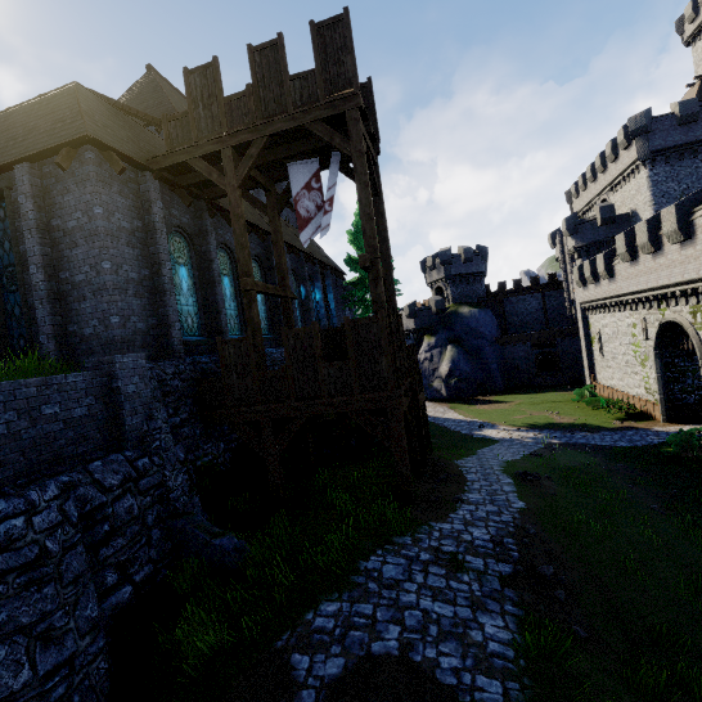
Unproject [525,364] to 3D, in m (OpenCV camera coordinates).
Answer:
(19.62, 1.50, 47.66)

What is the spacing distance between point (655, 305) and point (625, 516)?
1712 centimetres

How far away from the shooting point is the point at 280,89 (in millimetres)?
11455

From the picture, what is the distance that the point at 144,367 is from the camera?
10246mm

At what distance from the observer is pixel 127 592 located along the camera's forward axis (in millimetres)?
7797

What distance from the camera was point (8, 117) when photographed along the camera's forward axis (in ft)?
42.0

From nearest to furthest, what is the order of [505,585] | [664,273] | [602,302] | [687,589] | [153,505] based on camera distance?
[505,585] → [153,505] → [687,589] → [664,273] → [602,302]

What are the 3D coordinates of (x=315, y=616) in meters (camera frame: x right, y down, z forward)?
(-0.62, 4.60, 7.08)

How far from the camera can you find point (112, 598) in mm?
7448

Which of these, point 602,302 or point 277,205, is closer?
point 277,205

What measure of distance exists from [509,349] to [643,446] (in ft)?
84.6

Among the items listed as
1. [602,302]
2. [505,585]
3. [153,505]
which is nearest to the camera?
[505,585]

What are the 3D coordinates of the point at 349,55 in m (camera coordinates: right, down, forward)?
(-0.07, -7.84, 10.99)

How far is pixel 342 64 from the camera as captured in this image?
1104cm

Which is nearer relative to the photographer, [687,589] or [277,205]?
[687,589]

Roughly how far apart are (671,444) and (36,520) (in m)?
27.5

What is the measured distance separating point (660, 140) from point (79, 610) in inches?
1906

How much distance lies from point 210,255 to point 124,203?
389cm

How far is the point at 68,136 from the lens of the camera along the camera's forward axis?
34.5 feet

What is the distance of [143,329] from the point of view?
11.9 m

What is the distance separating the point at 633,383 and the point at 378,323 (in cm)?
2803

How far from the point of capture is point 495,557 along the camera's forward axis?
8538 millimetres
